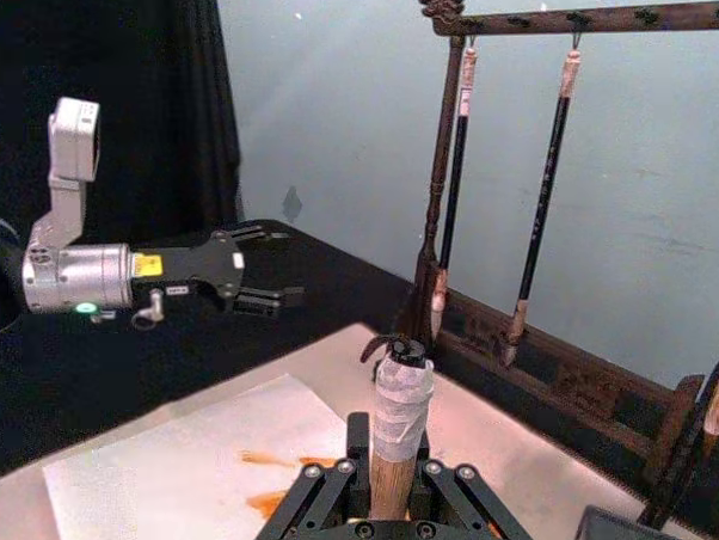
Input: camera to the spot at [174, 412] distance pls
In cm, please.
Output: 44.4 cm
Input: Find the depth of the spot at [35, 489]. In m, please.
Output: 0.365 m
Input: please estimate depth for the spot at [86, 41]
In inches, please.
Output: 32.9 in
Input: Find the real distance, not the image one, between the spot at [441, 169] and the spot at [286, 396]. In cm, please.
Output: 26.5 cm
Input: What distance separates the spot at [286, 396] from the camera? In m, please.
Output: 0.466 m
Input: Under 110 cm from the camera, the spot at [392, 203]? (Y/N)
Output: Y
